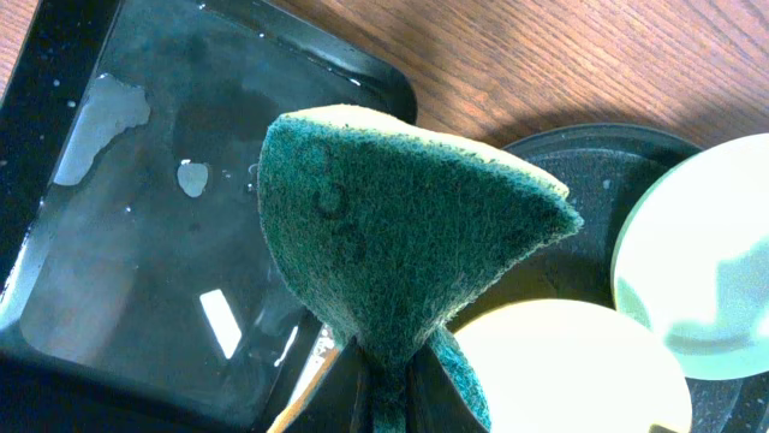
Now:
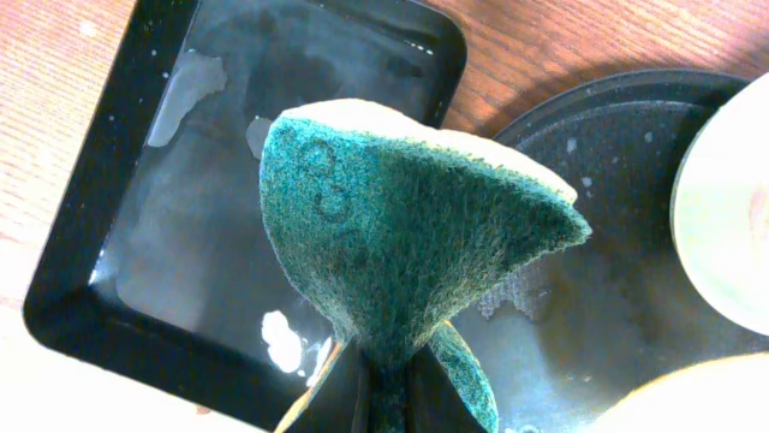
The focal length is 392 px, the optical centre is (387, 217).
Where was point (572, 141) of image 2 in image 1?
hidden
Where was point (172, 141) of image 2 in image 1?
[85, 179]
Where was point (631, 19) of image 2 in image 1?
[577, 71]
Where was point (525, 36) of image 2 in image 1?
[477, 81]
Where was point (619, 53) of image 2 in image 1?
[564, 104]
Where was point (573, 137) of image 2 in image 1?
hidden
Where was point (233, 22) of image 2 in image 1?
[157, 45]
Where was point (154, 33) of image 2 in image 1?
[56, 60]
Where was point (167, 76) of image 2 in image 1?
[75, 105]
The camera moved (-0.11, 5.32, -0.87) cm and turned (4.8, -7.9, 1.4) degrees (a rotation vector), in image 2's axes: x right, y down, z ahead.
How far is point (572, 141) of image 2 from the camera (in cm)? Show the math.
In image 1: hidden, so can't triangulate
Depth by eye ≈ 26.5 cm
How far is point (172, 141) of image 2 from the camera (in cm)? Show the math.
In image 1: (85, 179)
Lens distortion: small
Without the rotation = (85, 179) rotated by (-4.8, 7.9, -1.4) degrees = (164, 220)
Parallax in y = 220 - 141 = 79 px
Pixels from centre = 220 - 217 = 3 px
Depth = (focal length * move down - pixels from centre * move ahead) / parallax = (392 * 5.32 - 3 * (-0.87)) / 79 = (2085.44 - (-2.61)) / 79 = 2088.05 / 79 = 26.4 cm
